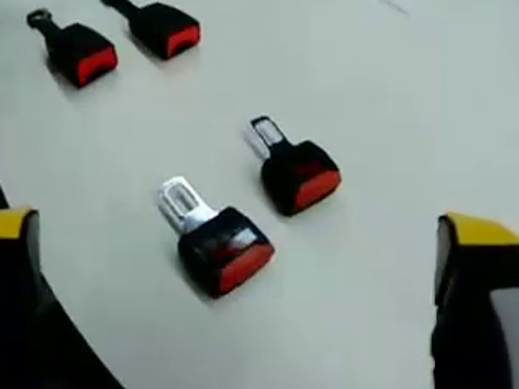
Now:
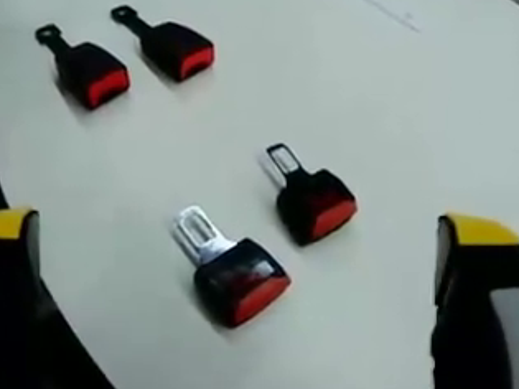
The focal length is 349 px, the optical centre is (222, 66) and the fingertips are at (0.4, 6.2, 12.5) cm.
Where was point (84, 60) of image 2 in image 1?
[73, 39]
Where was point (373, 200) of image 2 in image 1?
[359, 176]
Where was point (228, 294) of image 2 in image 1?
[211, 262]
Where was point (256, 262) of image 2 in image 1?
[238, 230]
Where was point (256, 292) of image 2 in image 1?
[239, 260]
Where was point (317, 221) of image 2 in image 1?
[300, 190]
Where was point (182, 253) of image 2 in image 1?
[166, 223]
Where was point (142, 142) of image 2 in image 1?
[129, 117]
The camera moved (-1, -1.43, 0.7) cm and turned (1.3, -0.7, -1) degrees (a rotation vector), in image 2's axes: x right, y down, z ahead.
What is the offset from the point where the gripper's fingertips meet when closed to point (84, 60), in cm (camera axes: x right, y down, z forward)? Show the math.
In image 1: (73, 39)
Lens distortion: too large to triangulate
Depth ≈ 31.1 cm
Right of the camera ≈ -13.0 cm
Down from the camera ≈ -0.6 cm
Offset = (right, down, depth) - fingertips = (-13.0, -0.6, 31.1) - (0.4, 6.2, 12.5) = (-13.4, -6.8, 18.6) cm
Would closing now pinch that exact spot? no
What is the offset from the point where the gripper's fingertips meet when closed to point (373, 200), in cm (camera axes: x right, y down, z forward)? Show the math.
In image 1: (359, 176)
Lens distortion: too large to triangulate
Depth ≈ 26.3 cm
Right of the camera ≈ 12.8 cm
Down from the camera ≈ 11.4 cm
Offset = (right, down, depth) - fingertips = (12.8, 11.4, 26.3) - (0.4, 6.2, 12.5) = (12.4, 5.2, 13.8) cm
Would closing now pinch that exact spot? no
